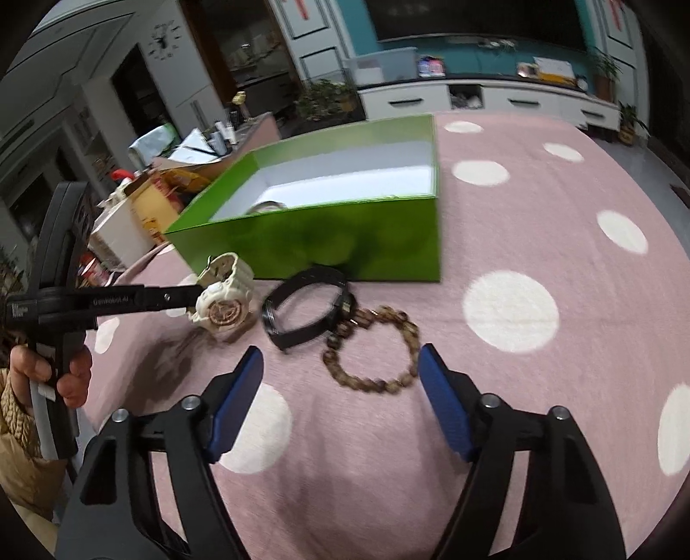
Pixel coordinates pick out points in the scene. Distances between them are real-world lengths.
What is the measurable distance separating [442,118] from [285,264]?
479 millimetres

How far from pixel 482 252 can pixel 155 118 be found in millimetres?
4435

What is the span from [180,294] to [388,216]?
17.0cm

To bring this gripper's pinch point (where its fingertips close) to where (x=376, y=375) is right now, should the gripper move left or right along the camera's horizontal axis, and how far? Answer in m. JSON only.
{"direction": "right", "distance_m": 0.020}

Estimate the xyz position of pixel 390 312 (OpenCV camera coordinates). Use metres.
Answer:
(0.033, 0.022, 0.177)

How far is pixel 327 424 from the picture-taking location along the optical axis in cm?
14.3

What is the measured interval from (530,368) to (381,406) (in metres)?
0.095

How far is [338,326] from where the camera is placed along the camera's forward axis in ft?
0.590

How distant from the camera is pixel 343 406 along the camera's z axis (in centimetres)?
14.8

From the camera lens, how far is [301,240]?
19.5 cm

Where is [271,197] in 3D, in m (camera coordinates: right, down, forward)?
(-0.105, -0.123, 0.378)

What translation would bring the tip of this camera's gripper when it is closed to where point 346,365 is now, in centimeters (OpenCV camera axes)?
(0.2, 2.0, 3.8)

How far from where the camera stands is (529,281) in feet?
0.534

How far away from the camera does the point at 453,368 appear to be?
14.4 cm

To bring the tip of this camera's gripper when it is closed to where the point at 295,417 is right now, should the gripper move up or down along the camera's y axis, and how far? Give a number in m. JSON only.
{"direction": "down", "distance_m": 0.050}

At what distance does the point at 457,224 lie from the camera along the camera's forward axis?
22.7cm

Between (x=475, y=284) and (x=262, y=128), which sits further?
(x=262, y=128)

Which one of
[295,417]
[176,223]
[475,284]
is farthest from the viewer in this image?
[176,223]

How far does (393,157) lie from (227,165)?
0.348m

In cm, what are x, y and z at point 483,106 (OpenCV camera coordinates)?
(94.2, -114.9, 129.4)

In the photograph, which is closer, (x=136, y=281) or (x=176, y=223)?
(x=176, y=223)

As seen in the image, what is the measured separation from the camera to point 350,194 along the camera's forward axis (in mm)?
314

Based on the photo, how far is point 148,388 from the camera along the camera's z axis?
19.6cm

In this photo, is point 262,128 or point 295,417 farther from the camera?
point 262,128

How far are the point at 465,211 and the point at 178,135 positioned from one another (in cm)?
343.2

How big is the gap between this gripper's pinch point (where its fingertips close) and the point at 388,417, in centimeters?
5.0

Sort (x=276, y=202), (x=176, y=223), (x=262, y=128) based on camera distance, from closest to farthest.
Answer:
(x=176, y=223)
(x=276, y=202)
(x=262, y=128)
